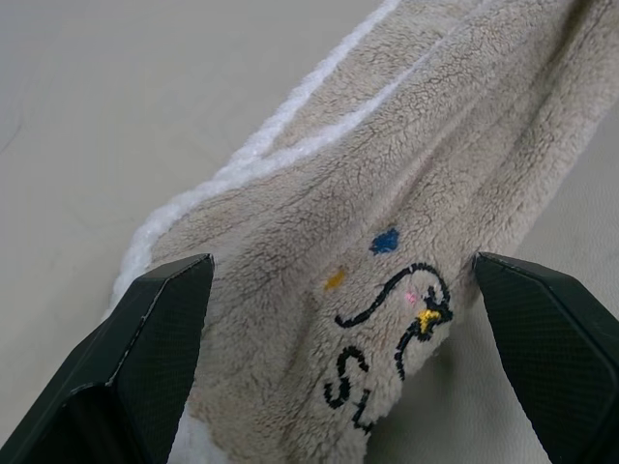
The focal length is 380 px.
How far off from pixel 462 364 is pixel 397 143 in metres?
0.06

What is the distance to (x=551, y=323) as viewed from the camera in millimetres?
71

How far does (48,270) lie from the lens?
0.508 feet

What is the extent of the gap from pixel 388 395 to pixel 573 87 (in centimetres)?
10.0

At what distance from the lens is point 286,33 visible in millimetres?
186

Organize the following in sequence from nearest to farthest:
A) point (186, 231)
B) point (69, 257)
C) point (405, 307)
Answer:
point (405, 307) < point (186, 231) < point (69, 257)

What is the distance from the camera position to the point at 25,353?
13.9 centimetres

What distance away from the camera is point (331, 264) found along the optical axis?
4.23 inches

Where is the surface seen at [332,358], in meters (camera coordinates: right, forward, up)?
(0.005, 0.093, -0.030)

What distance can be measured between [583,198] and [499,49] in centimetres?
5.0

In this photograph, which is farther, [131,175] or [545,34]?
[131,175]

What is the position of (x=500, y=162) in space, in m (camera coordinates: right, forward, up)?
(0.055, 0.109, 0.021)

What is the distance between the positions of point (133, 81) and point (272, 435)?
0.633ft

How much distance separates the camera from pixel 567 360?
6.7 cm

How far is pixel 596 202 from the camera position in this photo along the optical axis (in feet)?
0.36

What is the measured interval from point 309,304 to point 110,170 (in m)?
0.13

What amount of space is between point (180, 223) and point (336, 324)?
64 millimetres

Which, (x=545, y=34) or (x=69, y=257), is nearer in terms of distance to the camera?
(x=545, y=34)

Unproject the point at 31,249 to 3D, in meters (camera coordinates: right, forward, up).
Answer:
(-0.121, 0.163, -0.007)

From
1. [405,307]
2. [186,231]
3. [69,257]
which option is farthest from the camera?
[69,257]

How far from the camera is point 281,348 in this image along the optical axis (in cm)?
10.0

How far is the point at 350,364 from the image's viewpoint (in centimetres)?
9.1
